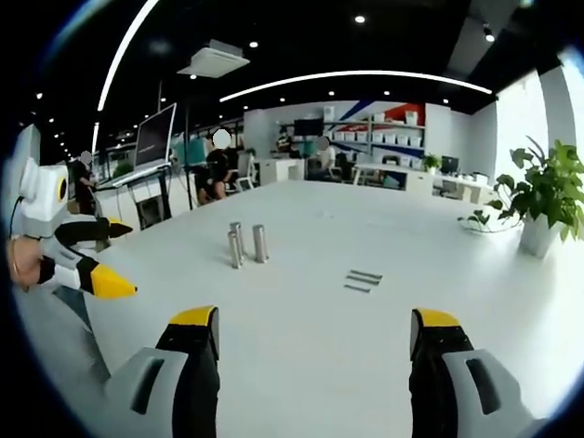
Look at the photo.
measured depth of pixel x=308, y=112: 5.2 meters
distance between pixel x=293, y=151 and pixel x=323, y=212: 4.2 meters
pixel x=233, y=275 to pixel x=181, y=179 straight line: 2.0 meters
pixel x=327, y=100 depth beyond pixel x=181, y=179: 3.1 meters
